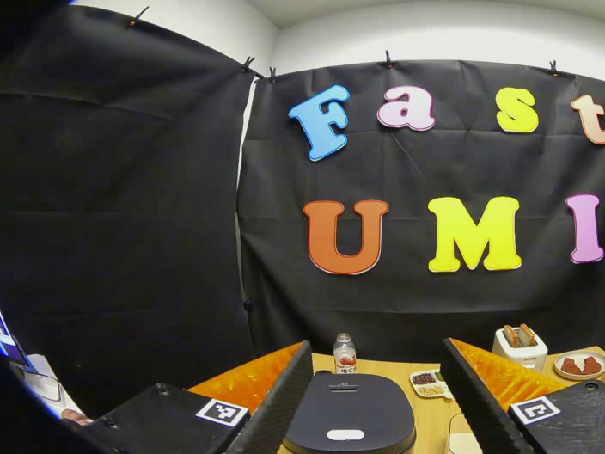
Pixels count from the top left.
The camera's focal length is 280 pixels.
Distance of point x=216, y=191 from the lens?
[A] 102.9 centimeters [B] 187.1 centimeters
[A]
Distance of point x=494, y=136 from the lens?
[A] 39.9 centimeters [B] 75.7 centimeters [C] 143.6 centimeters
[B]
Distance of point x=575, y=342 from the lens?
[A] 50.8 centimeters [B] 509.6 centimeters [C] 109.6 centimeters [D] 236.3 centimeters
[A]
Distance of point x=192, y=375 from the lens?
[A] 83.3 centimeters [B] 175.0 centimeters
[A]
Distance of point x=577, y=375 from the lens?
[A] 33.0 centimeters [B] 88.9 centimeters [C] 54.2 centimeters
[A]
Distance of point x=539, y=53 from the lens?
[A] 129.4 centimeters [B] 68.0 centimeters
[B]
